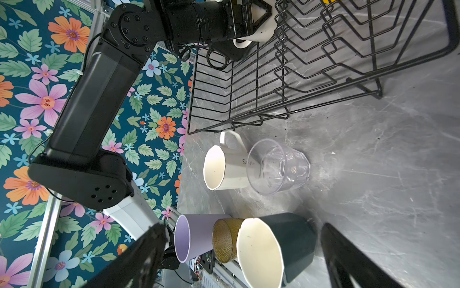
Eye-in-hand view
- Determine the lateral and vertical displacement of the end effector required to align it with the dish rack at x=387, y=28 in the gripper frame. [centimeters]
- Right: 21.5 centimeters and up: 11.7 centimeters.
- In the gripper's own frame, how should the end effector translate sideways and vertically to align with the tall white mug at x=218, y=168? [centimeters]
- Left: 4.7 centimeters and down: 13.3 centimeters.
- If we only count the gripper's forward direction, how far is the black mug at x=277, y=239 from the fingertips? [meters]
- 0.061 meters.
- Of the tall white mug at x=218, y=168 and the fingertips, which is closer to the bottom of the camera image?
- The fingertips.
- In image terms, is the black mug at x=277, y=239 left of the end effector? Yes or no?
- No.
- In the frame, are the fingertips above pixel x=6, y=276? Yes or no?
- Yes.
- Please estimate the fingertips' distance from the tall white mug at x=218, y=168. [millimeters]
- 277 millimeters.
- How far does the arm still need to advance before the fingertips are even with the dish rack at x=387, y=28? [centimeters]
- 21.2 centimeters.
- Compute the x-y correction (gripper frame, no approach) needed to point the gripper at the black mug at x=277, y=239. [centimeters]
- Right: 4.6 centimeters and down: 10.2 centimeters.
